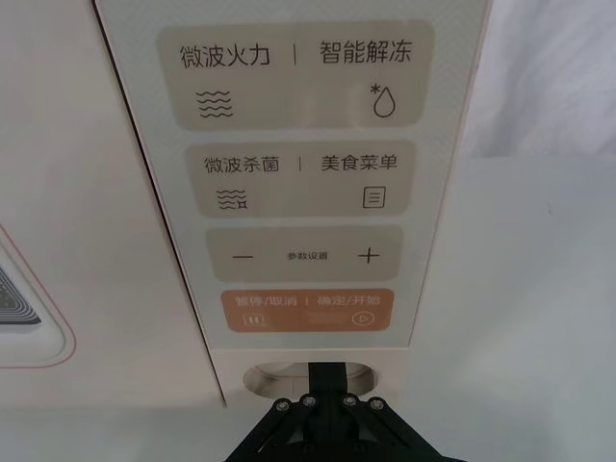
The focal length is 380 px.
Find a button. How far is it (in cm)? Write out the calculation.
Location: (362, 254)
Opposite edges: (210, 255), (401, 253)
Apparent span = √((401 - 210)² + (255 - 253)²) = 191 px
True span ≈ 5.8 cm
Depth = focal length × true span / apparent span = 380 × 5.8 / 191 = 11.5 cm
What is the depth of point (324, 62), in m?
0.08
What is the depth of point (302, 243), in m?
0.11
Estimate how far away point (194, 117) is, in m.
0.09
